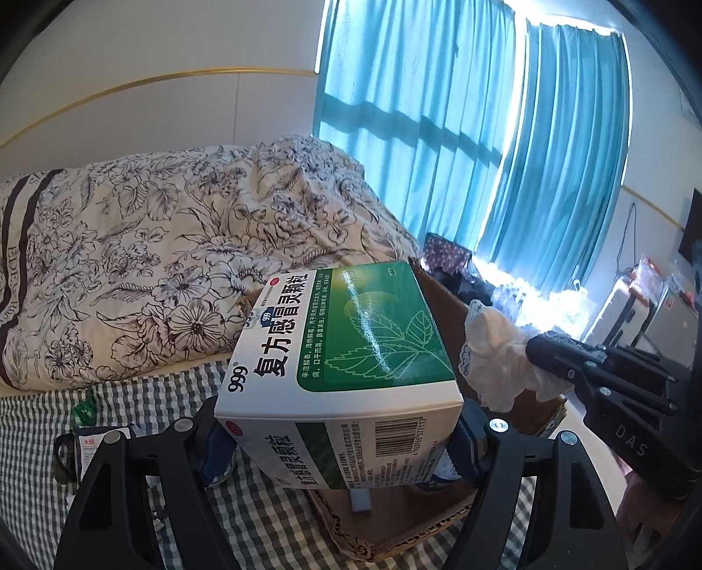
In camera coordinates, the point at x=521, y=352 has a depth of 14 cm.
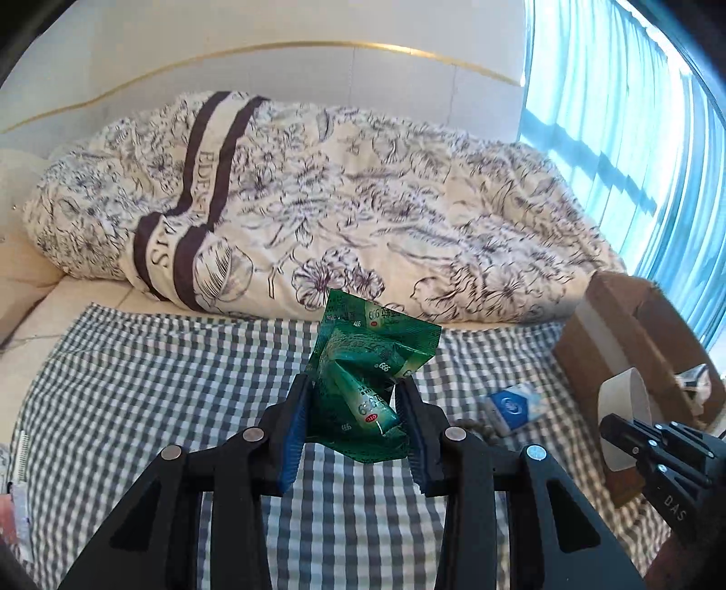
In camera coordinates, the point at x=155, y=412 has a depth of 25 cm.
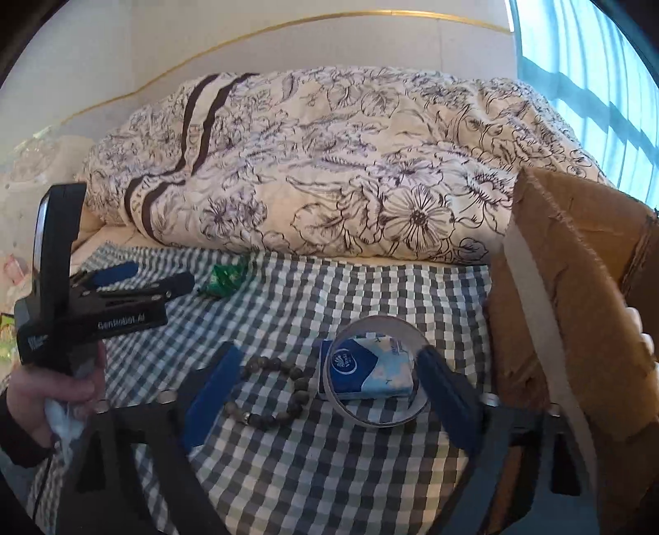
In camera coordinates, the point at x=160, y=369 has a depth of 22 cm.
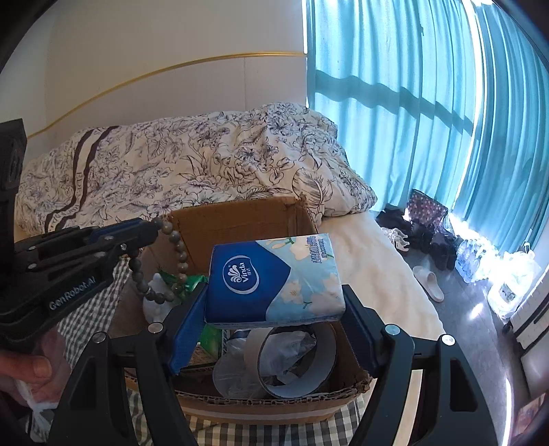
In camera coordinates, the point at x=196, y=240 has a depth of 35 cm.
